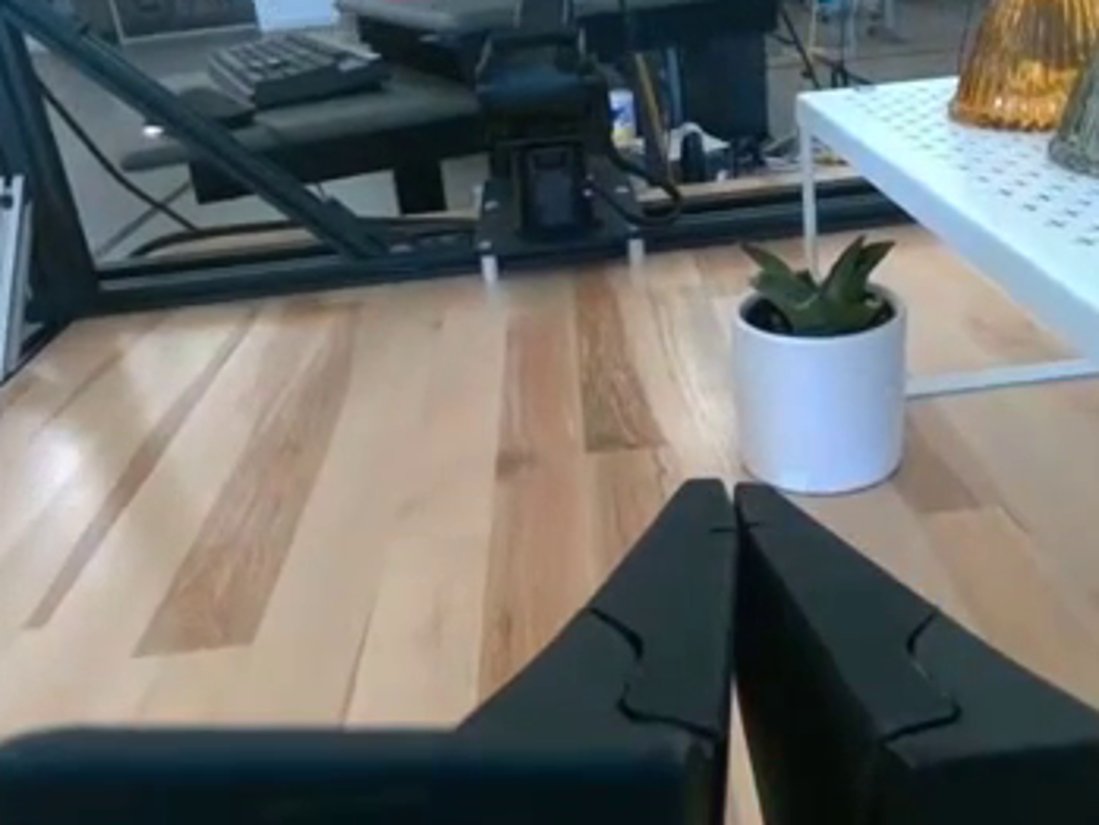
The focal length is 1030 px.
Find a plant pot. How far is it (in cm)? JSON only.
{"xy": [817, 388], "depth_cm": 41.9}
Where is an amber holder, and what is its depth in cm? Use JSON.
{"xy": [1043, 26], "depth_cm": 37.0}
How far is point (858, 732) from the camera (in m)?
0.063
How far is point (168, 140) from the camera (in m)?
0.701
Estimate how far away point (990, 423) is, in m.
0.483
